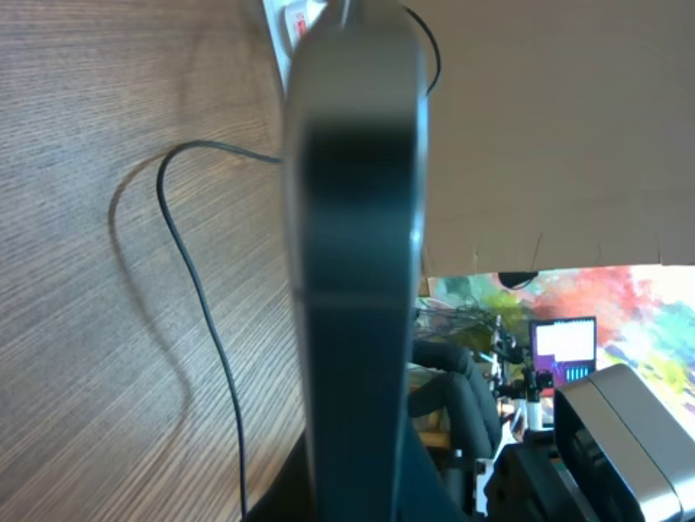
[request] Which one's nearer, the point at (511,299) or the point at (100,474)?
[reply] The point at (100,474).
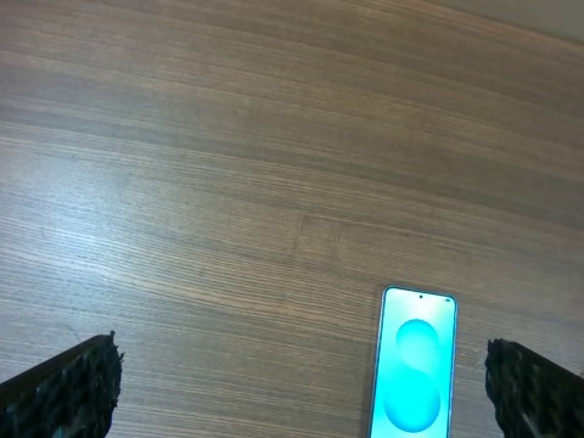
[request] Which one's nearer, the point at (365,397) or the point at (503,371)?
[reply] The point at (503,371).
